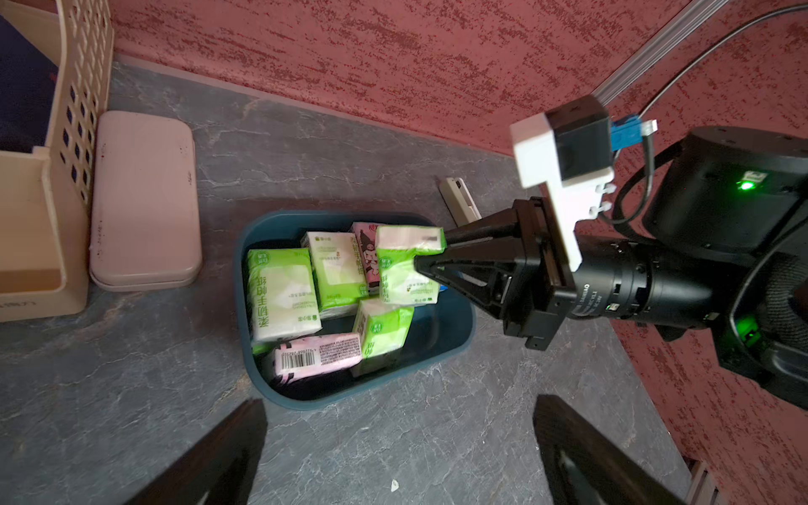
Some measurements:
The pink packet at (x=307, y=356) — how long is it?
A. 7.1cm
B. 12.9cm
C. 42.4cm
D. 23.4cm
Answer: A.
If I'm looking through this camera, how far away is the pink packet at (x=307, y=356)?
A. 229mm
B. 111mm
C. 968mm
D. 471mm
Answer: A.
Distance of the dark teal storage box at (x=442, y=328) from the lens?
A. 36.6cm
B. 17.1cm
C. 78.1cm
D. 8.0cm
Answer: A.
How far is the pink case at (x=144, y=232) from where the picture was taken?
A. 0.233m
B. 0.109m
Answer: A.
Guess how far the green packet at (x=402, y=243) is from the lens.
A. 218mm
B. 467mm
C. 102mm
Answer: A.
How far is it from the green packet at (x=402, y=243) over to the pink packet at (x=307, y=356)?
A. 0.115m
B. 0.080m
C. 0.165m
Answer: A.
